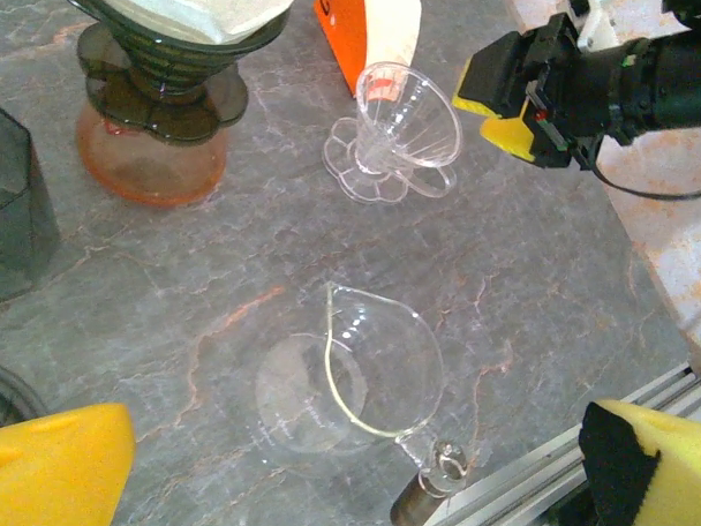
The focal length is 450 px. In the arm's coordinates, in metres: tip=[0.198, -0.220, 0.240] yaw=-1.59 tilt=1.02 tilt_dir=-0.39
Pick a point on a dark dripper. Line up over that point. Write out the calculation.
Dark dripper: pixel (165, 55)
Where the gripper would land: (170, 466)
Gap right in the picture: about -0.053 m
Gap up in the picture: about 0.169 m
Picture right, in the arm's axes = (cos(yaw), sin(yaw)) = (cos(-1.59), sin(-1.59)) = (-0.019, -1.000)
Picture up, in the arm's axes = (-sin(yaw), cos(yaw)) = (1.000, -0.019)
Move = gap right * picture right + gap up * picture up = -0.053 * (-0.019, -1.000) + 0.169 * (1.000, -0.019) = (0.170, 0.050) m
New position = tip + move = (0.198, -0.220) + (0.170, 0.050) = (0.368, -0.170) m
Distance to move = sqrt(0.170^2 + 0.050^2) = 0.177 m
Lined up already (within 0.02 m)? 0.177 >= 0.02, so no
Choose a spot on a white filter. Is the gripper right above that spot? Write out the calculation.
White filter: pixel (205, 2)
Where the gripper would land: (170, 466)
Gap right in the picture: about -0.042 m (as if seen from straight overhead; perspective puts the point's pixel right of the landing spot)
Gap up in the picture: about 0.173 m
Picture right, in the arm's axes = (cos(yaw), sin(yaw)) = (cos(-1.59), sin(-1.59)) = (-0.019, -1.000)
Picture up, in the arm's axes = (-sin(yaw), cos(yaw)) = (1.000, -0.019)
Move = gap right * picture right + gap up * picture up = -0.042 * (-0.019, -1.000) + 0.173 * (1.000, -0.019) = (0.174, 0.039) m
New position = tip + move = (0.198, -0.220) + (0.174, 0.039) = (0.372, -0.181) m
Distance to move = sqrt(0.174^2 + 0.039^2) = 0.178 m
Lined up (within 0.02 m)? 0.178 >= 0.02, so no
